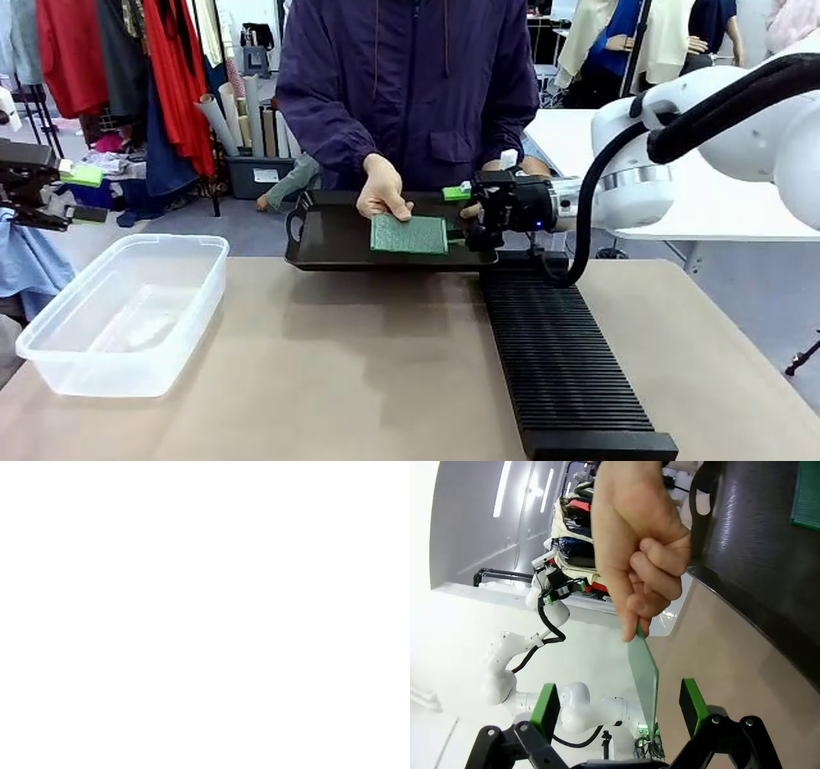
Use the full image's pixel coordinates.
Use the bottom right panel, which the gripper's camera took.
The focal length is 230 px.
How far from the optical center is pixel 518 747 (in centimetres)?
8.4

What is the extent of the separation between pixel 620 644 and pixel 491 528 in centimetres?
237.2

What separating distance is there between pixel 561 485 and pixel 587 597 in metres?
5.041

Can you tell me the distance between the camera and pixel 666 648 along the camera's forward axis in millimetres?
634

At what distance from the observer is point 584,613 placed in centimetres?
200.7

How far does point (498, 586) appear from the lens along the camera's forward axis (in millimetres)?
2023

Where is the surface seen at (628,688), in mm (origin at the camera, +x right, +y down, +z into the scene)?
(121, 656, 2136)

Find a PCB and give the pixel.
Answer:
[641,660]

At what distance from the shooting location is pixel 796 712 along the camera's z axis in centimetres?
18.5

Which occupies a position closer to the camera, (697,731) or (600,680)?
(697,731)

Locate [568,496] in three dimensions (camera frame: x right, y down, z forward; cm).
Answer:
(-37.0, -97.4, 161.9)

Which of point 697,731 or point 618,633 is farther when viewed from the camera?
point 618,633

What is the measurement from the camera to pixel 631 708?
0.863 meters

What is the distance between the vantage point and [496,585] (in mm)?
2023

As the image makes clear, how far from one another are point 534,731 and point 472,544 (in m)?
2.916

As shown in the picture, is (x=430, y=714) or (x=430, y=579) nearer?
(x=430, y=579)

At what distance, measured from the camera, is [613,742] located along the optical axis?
1.196 meters

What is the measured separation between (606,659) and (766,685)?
180.2 centimetres
